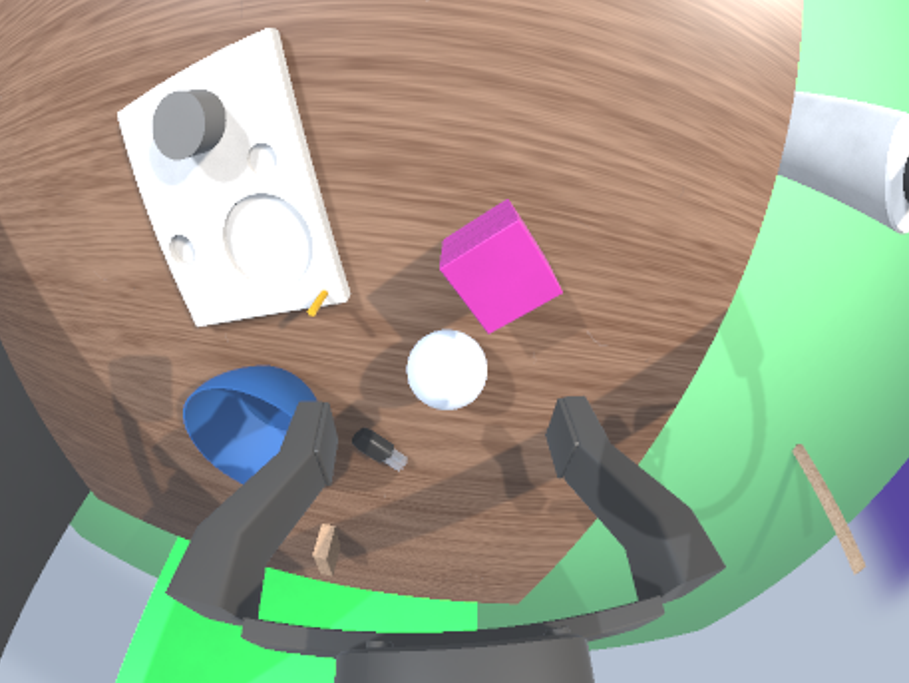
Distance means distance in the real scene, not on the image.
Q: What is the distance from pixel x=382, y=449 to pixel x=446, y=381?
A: 4.1 inches
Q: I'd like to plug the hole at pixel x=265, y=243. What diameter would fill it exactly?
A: 2.1 inches
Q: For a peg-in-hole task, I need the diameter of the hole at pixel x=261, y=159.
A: 0.7 inches
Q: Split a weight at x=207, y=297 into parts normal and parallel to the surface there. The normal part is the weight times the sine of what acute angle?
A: 90°
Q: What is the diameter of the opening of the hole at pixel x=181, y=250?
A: 0.8 inches
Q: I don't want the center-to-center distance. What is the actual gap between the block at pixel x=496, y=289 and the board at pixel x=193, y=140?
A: 2.2 inches
